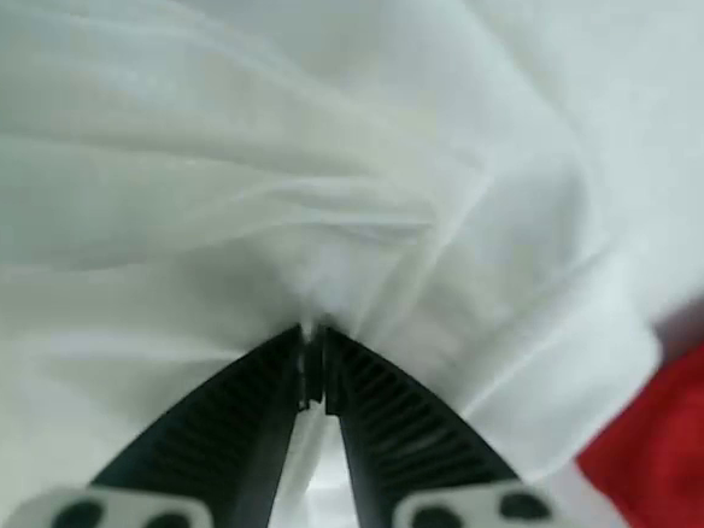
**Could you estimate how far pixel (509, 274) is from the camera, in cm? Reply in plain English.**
From where the picture was taken, pixel (509, 274) is about 12.0 cm away.

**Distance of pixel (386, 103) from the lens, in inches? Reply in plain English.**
The camera sees pixel (386, 103) at a depth of 4.0 in.

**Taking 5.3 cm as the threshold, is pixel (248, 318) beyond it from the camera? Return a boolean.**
true

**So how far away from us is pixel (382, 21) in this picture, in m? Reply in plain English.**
Along the camera's viewing axis, pixel (382, 21) is 0.096 m out.

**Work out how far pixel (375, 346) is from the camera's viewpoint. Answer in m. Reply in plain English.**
Pixel (375, 346) is at a depth of 0.131 m.

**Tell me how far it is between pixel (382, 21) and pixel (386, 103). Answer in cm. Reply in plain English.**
The estimated distance from pixel (386, 103) to pixel (382, 21) is 1.4 cm.

